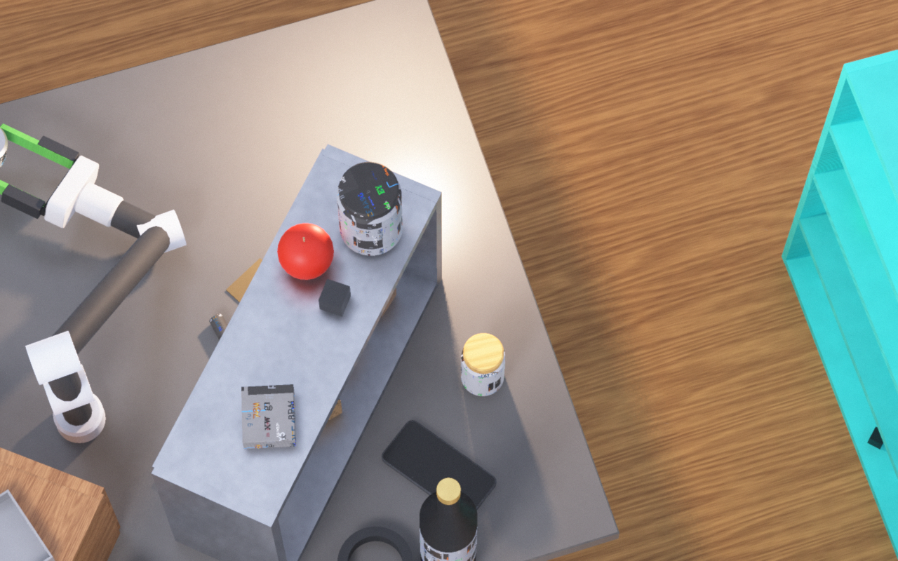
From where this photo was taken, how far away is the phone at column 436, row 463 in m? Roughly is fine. 3.3 metres
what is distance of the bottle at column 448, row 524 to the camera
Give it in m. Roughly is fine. 3.1 metres
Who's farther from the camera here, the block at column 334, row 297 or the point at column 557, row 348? The point at column 557, row 348
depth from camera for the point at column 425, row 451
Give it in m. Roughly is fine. 3.4 metres
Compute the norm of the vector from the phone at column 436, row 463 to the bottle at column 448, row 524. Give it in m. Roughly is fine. 0.3 metres
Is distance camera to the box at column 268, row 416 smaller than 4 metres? Yes
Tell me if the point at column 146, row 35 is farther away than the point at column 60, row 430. Yes
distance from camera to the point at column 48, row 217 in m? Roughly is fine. 3.4 metres
